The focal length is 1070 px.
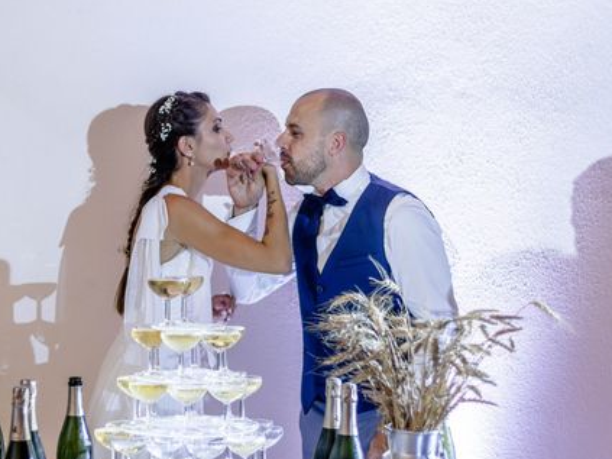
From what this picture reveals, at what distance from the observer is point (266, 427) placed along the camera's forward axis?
96.7 inches

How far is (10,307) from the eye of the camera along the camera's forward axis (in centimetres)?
380

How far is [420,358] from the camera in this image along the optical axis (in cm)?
221

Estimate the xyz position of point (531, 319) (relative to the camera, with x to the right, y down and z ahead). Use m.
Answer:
(0.80, 0.32, 3.81)

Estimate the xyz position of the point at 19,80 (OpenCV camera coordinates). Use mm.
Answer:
(-1018, -530, 3761)

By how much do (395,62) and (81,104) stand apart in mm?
1122

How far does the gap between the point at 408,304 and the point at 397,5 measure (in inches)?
48.2

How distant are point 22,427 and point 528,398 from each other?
2.07 m

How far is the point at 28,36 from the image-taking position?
376 cm

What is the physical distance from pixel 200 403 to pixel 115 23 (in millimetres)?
1480

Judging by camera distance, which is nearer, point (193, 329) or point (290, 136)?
point (193, 329)

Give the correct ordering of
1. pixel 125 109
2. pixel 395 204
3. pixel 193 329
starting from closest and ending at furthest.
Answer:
1. pixel 193 329
2. pixel 395 204
3. pixel 125 109

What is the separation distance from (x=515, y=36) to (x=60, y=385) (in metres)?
2.03

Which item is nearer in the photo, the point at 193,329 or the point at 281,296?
the point at 193,329

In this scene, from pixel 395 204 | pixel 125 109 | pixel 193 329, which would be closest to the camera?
pixel 193 329

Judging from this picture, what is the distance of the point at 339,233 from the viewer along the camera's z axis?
11.0ft

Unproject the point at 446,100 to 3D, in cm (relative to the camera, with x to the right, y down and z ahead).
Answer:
(49, -45, 380)

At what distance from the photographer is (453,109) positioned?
3804 mm

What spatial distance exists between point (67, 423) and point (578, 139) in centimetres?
211

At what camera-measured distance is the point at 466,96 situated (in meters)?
3.80

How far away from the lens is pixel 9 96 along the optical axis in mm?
3761

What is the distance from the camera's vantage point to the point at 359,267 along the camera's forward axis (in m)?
3.25
